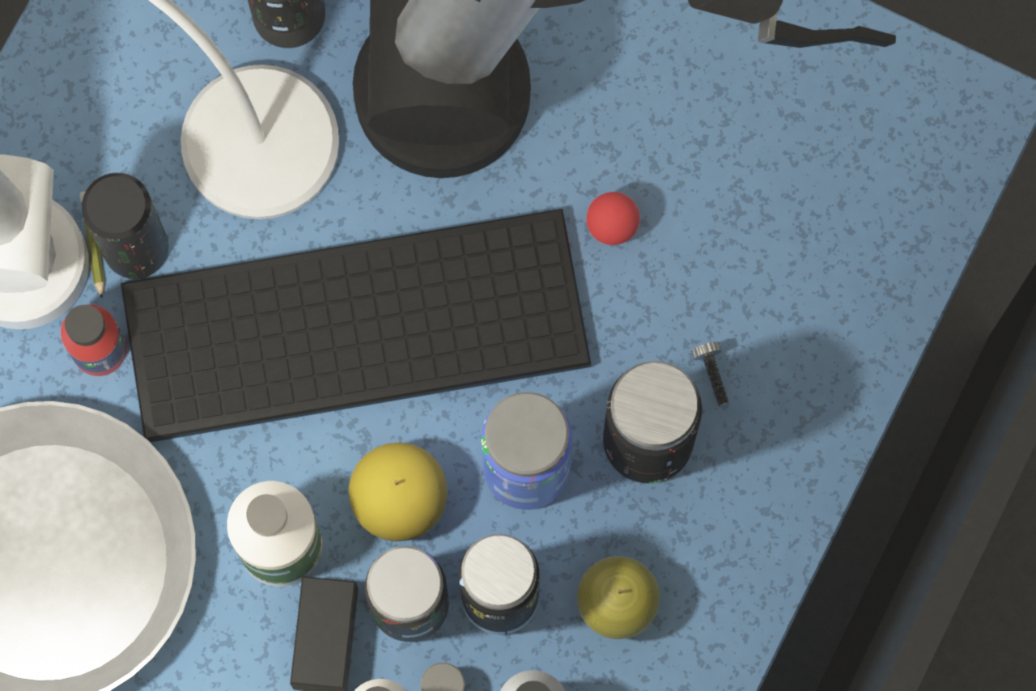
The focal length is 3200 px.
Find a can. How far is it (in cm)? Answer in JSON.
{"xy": [125, 225], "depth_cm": 243.6}
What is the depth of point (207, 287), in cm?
254.6
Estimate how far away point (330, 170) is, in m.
2.571
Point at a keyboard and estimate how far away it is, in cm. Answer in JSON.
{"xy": [354, 325], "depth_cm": 254.2}
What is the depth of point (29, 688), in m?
2.474
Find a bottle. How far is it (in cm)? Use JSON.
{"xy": [93, 340], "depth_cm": 246.1}
